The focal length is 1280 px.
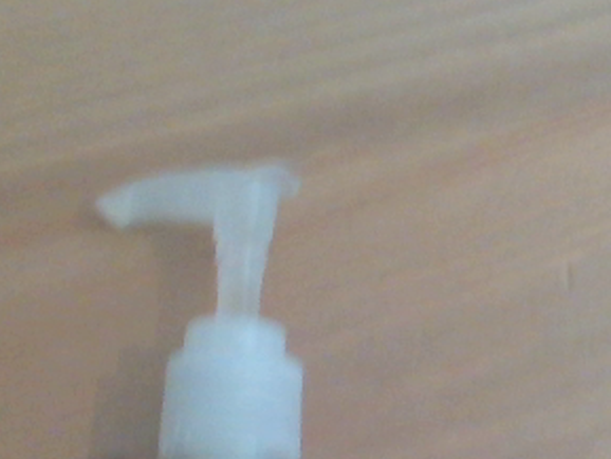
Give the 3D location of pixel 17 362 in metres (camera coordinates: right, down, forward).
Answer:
(-0.060, 0.028, 0.272)

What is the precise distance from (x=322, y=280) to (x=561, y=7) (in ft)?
0.283

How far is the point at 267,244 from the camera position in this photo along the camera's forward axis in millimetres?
280

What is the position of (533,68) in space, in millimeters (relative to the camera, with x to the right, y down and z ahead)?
(52, -37, 294)

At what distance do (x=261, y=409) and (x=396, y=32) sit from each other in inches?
3.69

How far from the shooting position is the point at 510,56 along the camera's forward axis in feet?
0.968

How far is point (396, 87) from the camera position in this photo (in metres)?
0.292

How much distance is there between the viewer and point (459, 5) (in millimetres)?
299

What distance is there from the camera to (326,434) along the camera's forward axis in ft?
0.877

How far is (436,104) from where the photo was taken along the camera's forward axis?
0.954ft

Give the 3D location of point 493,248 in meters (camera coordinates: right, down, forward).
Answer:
(0.041, 0.004, 0.281)

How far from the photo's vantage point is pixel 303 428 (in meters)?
0.268

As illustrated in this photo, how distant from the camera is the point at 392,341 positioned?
0.274 m

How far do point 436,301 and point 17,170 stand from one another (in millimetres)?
95

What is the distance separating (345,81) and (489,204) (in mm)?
43

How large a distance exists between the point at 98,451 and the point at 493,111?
0.377 feet

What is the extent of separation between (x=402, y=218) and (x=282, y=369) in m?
0.044

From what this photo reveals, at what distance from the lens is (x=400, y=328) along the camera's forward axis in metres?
0.275
